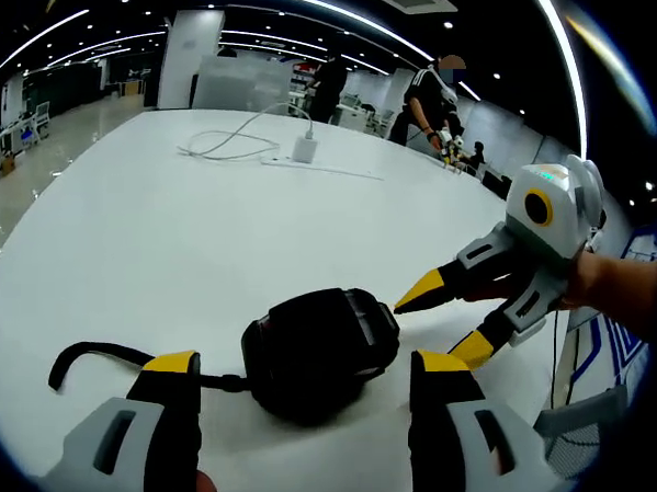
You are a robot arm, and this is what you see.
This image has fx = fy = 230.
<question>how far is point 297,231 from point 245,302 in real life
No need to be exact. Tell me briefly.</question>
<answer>12 cm or so.</answer>
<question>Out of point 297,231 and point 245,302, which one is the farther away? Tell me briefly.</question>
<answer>Farther: point 297,231</answer>
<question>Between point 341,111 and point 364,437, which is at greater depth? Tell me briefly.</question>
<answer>Point 341,111 is farther.</answer>
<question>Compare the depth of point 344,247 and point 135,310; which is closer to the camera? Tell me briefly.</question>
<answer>It looks like point 135,310 is nearer.</answer>
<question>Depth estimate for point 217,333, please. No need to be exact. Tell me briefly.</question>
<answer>I'd say 15 cm.</answer>
